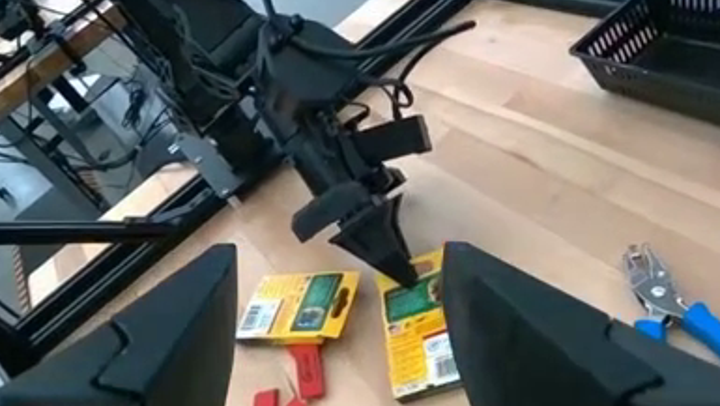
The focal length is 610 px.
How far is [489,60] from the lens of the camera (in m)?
0.704

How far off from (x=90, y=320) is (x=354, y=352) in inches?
14.36

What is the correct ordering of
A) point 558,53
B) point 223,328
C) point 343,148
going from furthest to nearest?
point 558,53
point 343,148
point 223,328

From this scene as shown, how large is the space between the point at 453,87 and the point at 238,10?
0.931 ft

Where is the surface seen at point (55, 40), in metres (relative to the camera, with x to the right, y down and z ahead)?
(-0.921, -0.490, 1.713)

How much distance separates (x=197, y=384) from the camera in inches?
2.99

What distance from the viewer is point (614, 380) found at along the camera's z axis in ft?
0.213

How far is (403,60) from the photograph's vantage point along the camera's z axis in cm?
78.6

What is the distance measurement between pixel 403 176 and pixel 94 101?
3.036 m

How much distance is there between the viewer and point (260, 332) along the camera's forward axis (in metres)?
0.547

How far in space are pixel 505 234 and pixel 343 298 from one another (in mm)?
147

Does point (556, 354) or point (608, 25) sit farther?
point (608, 25)

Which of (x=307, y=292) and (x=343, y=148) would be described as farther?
(x=307, y=292)

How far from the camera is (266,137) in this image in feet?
2.466

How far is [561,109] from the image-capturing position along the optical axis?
60.2 centimetres

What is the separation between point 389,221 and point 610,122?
0.739 feet

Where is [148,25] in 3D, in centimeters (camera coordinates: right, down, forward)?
(-20.0, -16.8, 54.6)

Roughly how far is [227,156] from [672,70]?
476 mm

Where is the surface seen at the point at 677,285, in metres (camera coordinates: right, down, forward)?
(0.211, 0.054, 0.438)

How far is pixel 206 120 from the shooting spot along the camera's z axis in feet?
2.255

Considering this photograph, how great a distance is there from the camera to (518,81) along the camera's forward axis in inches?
25.90

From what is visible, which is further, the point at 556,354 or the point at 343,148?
the point at 343,148

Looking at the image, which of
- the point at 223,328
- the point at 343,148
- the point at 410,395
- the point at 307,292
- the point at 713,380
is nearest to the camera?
the point at 713,380
